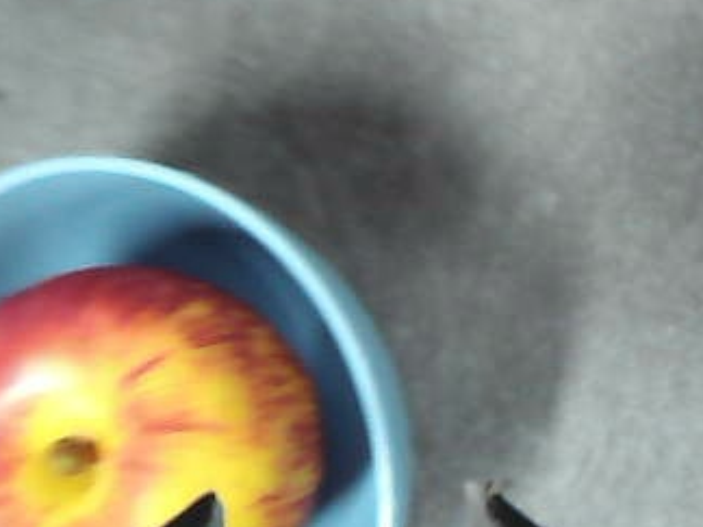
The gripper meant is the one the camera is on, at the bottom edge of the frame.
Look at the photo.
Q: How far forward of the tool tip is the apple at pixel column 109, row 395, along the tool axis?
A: around 4.2 cm
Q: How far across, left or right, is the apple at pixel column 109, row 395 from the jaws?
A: 4.3 cm left
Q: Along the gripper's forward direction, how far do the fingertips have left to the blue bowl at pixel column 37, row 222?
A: around 8.1 cm
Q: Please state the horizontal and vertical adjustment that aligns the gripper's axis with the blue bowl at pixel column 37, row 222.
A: 6.5 cm left; 2.0 cm up
